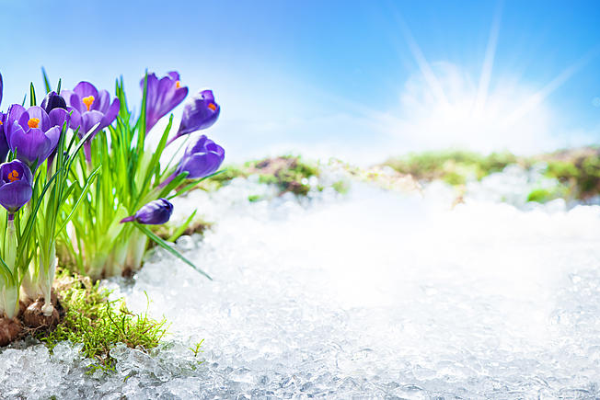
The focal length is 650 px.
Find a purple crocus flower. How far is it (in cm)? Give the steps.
Pixel: (30, 133)
Edge pixels: (15, 104), (44, 158)
Apparent size = sqrt((44 - 15)^2 + (158 - 104)^2) = 61 px
Physical size: about 3.6 cm
Distance = focal length * physical size / apparent size = 650 * 3.6 / 61 = 38.4 cm
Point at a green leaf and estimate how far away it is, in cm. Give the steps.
Pixel: (168, 248)
Edge pixels: (132, 222), (212, 280)
Apparent size = sqrt((212 - 132)^2 + (280 - 222)^2) = 99 px
Physical size: about 7.8 cm
Distance = focal length * physical size / apparent size = 650 * 7.8 / 99 = 51.2 cm
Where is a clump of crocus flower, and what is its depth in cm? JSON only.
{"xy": [36, 187], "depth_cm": 42.6}
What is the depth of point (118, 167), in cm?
55.4
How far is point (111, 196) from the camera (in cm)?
55.7
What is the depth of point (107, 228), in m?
0.559
